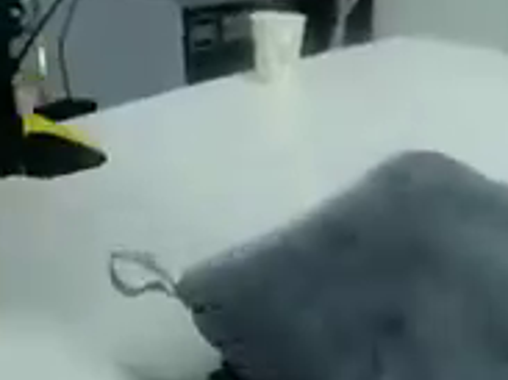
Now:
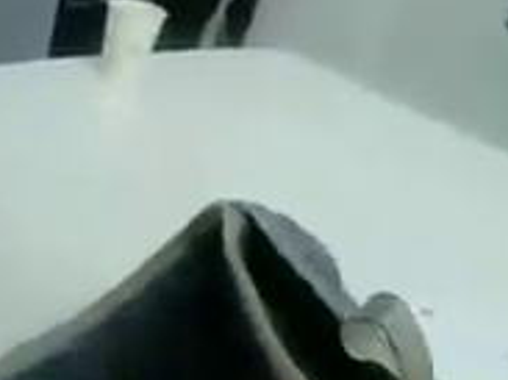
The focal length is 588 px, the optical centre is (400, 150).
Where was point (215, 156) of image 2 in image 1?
[384, 131]
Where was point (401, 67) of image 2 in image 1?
out of view
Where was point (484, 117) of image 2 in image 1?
out of view
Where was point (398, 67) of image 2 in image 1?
out of view
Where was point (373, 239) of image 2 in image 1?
out of view
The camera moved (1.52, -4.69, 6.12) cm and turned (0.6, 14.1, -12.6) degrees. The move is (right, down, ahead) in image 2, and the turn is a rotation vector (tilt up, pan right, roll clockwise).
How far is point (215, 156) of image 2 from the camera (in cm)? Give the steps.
In image 1: (384, 131)
Lens distortion: too large to triangulate
Depth by eye ≈ 54.2 cm
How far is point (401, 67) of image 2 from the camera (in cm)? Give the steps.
In image 1: out of view, so can't triangulate
Depth by eye ≈ 278.7 cm
